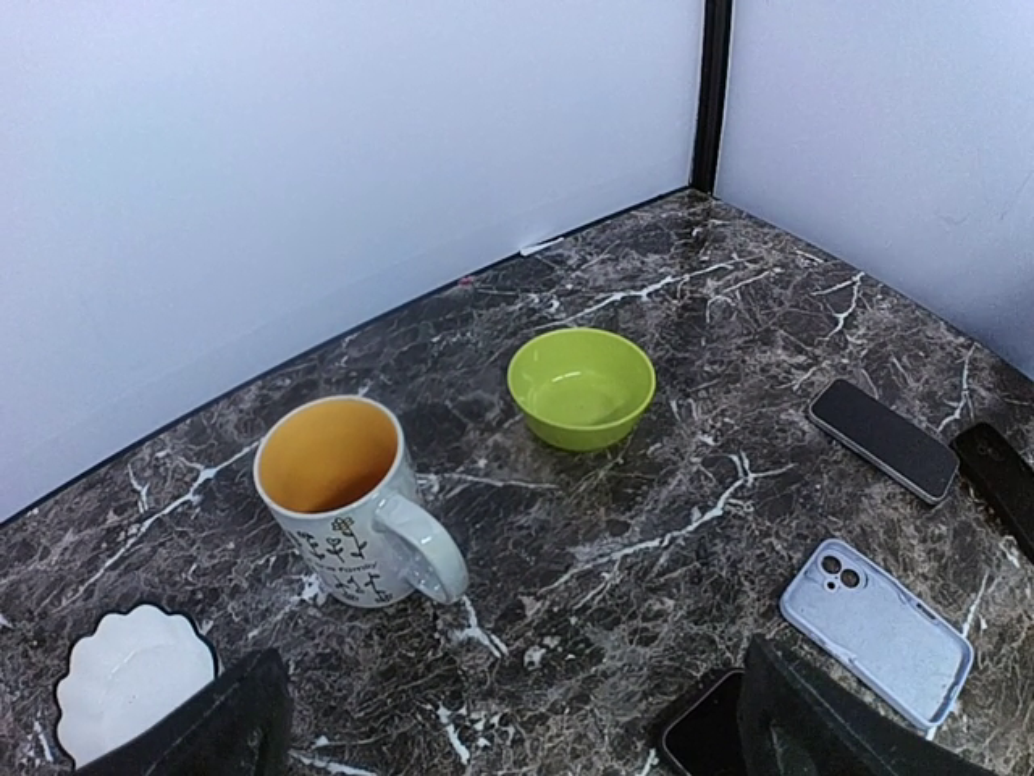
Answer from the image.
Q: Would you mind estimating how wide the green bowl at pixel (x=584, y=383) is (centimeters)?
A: 11.1 centimeters
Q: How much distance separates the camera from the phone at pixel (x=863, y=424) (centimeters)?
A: 41.6 centimeters
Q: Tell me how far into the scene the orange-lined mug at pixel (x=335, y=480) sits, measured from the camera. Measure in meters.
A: 0.347 meters
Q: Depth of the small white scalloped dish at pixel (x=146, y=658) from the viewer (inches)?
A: 11.9 inches
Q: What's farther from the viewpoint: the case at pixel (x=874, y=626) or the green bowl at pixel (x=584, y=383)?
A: The green bowl
